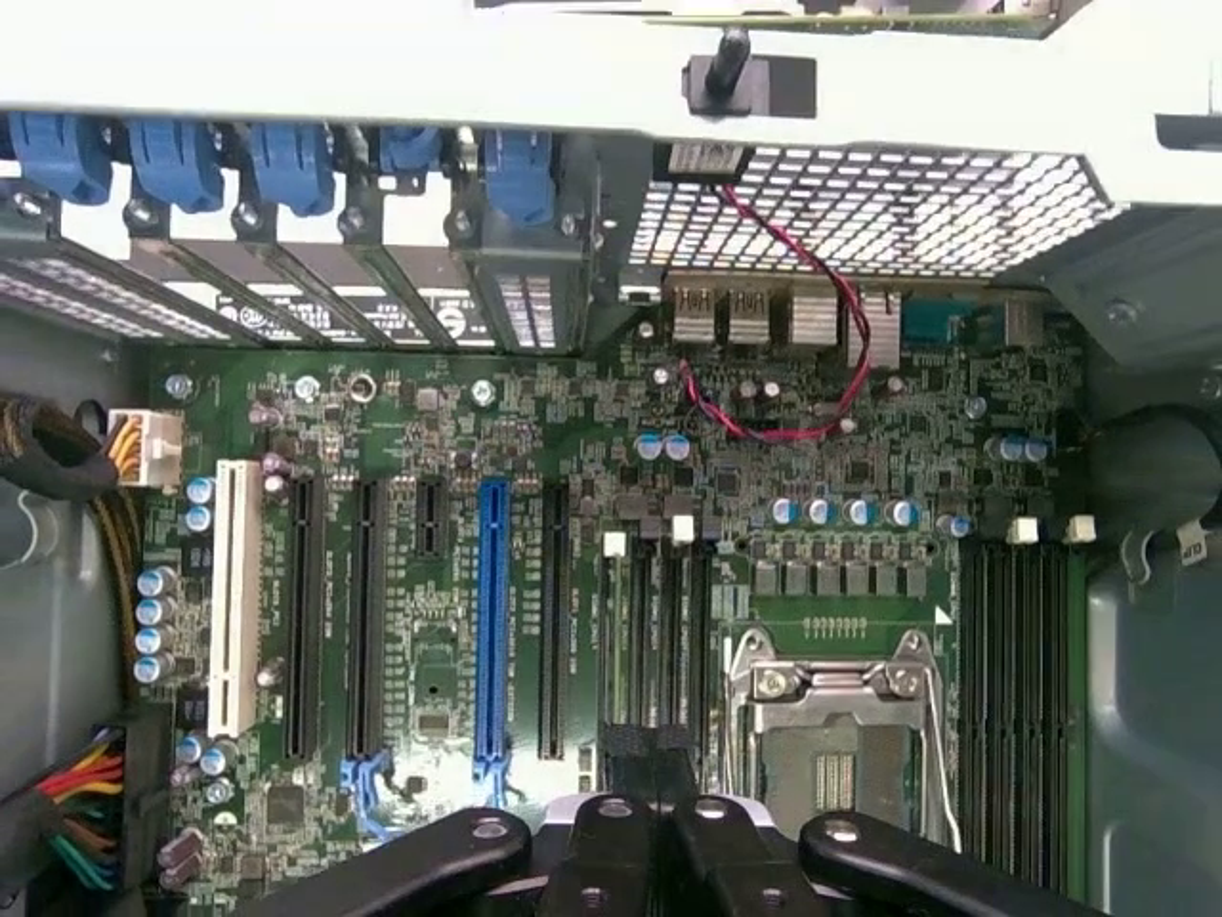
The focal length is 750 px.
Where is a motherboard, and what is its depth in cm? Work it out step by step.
Pixel: (482, 562)
Endpoints: (159, 633), (986, 593)
Span in the image = √((986 − 159)² + (633 − 593)²) = 828 px
Actual span ≈ 27.7 cm
Distance = focal length × actual span / span in the image = 750 × 27.7 / 828 = 25.1 cm
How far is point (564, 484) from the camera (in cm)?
24.7
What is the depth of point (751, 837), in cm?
9.3
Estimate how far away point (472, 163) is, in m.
0.143
